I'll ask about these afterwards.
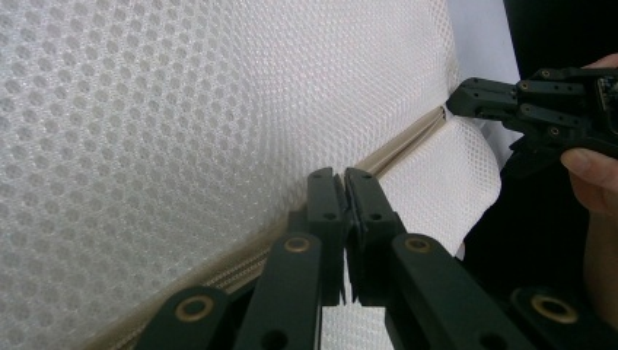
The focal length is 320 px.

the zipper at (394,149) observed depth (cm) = 17.4
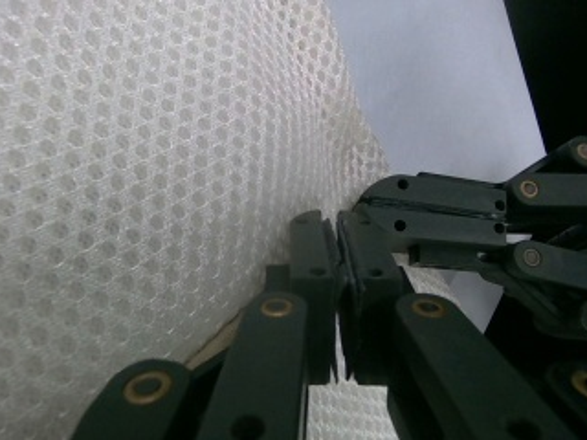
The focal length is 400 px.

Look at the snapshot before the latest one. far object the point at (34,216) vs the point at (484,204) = point at (484,204)
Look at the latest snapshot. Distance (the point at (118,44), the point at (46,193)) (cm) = 3.3
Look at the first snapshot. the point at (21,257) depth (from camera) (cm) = 7.0
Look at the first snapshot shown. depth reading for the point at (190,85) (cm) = 9.8
